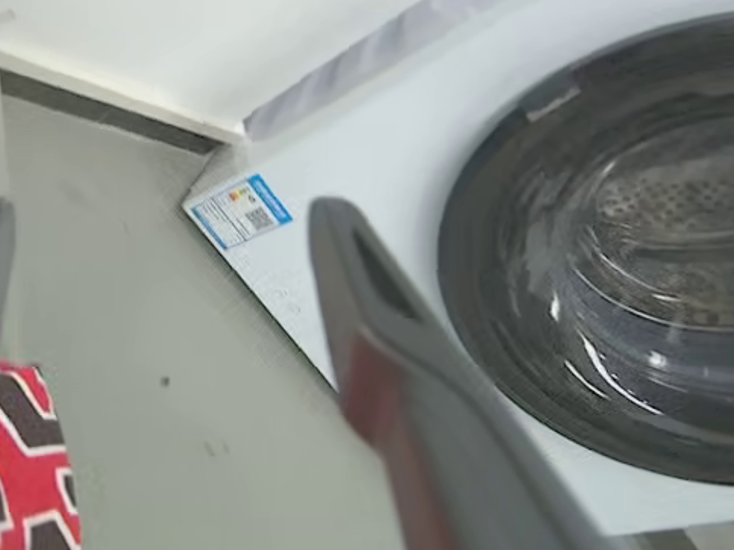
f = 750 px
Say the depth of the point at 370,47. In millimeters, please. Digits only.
767

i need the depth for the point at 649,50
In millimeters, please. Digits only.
623

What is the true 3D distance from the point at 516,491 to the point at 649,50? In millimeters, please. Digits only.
613

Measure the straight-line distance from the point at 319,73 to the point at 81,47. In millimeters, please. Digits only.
265

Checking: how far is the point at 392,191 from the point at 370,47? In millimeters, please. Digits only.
151

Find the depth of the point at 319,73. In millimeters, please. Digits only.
818

